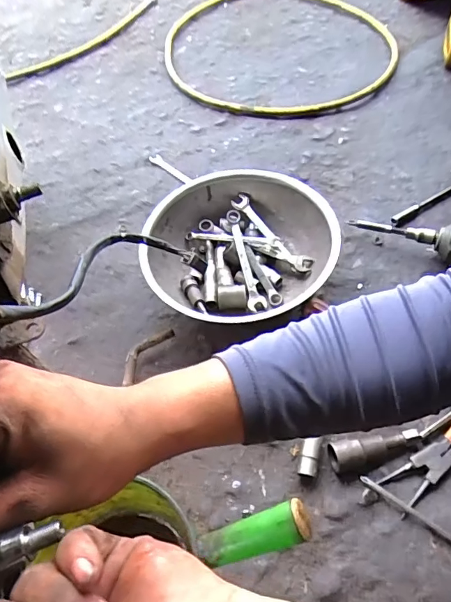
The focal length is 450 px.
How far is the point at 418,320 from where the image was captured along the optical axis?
29.3 centimetres

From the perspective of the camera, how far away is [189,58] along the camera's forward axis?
3.405 ft

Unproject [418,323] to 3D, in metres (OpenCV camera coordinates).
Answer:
(0.126, 0.014, 0.293)

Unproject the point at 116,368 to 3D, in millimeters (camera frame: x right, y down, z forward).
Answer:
(-148, 91, 608)

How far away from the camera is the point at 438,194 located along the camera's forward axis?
2.382 ft

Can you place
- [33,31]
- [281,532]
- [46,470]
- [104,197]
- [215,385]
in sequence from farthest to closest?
[33,31] > [104,197] > [281,532] > [215,385] > [46,470]

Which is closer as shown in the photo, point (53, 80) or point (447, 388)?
point (447, 388)

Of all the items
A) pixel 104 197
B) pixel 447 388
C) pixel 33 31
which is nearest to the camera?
pixel 447 388

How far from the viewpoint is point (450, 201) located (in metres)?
0.716

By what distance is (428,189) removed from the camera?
73.9 cm

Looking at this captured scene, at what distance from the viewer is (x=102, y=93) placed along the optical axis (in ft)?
3.223

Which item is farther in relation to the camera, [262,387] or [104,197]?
[104,197]

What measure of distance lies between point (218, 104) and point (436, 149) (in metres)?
0.426

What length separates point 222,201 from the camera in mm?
707

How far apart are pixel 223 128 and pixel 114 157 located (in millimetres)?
218

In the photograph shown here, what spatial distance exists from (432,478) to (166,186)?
0.601 meters

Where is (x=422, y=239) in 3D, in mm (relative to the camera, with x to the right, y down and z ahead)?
(287, -89, 656)

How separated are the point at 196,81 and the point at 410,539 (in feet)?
2.988

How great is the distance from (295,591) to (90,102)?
0.966m

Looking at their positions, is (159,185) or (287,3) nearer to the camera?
(159,185)

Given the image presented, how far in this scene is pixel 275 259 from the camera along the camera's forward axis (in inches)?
25.84

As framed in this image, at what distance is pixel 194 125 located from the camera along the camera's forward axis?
890mm

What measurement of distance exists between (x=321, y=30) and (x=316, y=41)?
4.9 cm
